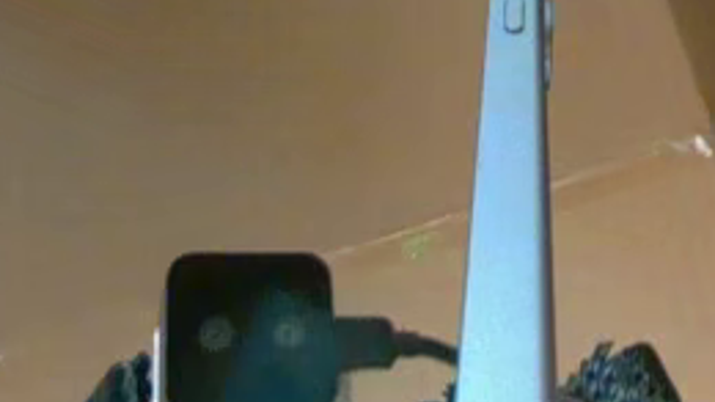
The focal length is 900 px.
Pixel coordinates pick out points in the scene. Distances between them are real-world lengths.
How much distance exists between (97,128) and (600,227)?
486mm

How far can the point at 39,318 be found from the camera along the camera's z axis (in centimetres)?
89.4

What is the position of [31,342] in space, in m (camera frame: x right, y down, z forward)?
(-0.298, 0.129, 0.895)

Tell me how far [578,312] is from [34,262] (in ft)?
1.68

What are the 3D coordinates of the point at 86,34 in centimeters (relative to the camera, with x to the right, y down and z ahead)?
(-25.7, -16.3, 89.5)

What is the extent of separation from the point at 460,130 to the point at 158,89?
29.2 centimetres

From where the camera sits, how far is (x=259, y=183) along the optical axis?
86.1 cm

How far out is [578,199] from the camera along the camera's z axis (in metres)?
0.81

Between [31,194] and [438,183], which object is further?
[31,194]

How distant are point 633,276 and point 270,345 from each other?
631mm

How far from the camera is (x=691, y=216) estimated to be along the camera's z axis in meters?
0.80

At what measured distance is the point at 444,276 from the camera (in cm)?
82.7

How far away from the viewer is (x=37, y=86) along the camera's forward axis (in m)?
0.90

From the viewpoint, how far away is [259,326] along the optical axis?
0.24 m

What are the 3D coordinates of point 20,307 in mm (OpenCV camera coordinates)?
(-310, 96, 898)

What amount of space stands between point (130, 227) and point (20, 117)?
15.4cm

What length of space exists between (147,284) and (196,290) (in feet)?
2.15

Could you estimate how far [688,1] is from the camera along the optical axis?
75.2 centimetres

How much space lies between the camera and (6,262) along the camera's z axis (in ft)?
2.96
